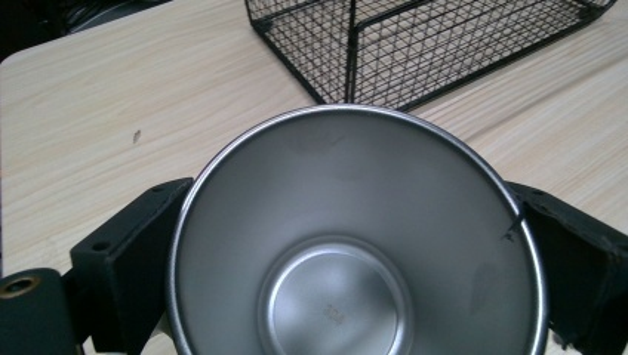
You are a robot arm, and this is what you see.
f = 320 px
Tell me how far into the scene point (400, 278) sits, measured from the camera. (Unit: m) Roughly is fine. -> 0.10 m from the camera.
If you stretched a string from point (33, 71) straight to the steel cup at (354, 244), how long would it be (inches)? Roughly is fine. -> Roughly 17 in in a straight line.
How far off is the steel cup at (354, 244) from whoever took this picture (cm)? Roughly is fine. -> Its depth is about 11 cm.
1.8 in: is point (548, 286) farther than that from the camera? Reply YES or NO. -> YES
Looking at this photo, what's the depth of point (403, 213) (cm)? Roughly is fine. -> 10 cm.
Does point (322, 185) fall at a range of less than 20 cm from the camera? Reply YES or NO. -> YES
